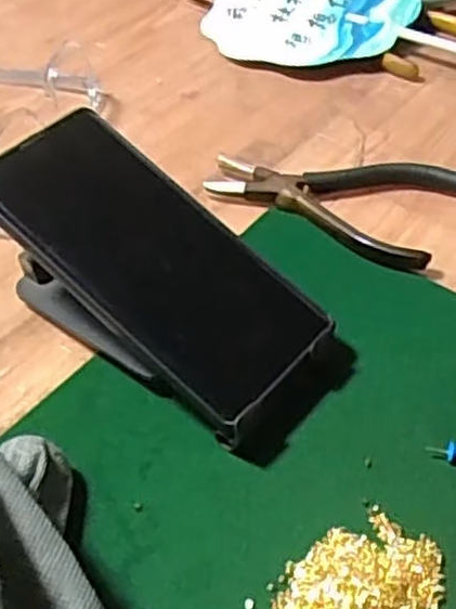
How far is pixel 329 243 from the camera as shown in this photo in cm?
41.6

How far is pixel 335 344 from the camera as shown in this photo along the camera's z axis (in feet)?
1.203

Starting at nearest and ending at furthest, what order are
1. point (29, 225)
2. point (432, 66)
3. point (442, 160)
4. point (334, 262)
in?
point (29, 225)
point (334, 262)
point (442, 160)
point (432, 66)

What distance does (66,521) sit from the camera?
311 mm

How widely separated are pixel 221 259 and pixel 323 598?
0.506 feet

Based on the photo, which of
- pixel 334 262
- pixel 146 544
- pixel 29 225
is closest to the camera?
pixel 146 544

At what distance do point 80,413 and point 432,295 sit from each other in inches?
7.07

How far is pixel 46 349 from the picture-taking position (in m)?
0.382

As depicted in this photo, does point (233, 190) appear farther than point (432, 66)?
No

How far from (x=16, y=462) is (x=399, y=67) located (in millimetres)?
367

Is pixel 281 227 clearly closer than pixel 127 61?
Yes

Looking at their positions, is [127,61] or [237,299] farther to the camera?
[127,61]

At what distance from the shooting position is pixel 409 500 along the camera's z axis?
0.311m

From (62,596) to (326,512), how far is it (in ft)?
0.357

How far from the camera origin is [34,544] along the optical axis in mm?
261

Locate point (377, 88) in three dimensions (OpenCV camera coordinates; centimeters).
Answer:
(10.1, -14.6, 51.8)

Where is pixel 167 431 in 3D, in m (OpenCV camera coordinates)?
(-0.026, 0.056, 0.345)

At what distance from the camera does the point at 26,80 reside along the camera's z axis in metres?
0.539

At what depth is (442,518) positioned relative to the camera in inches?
12.01

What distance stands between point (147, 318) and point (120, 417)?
0.165 ft

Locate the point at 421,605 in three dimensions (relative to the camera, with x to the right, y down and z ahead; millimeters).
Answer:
(71, 110, 280)

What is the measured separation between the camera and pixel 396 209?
434mm

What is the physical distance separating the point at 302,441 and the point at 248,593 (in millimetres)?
70
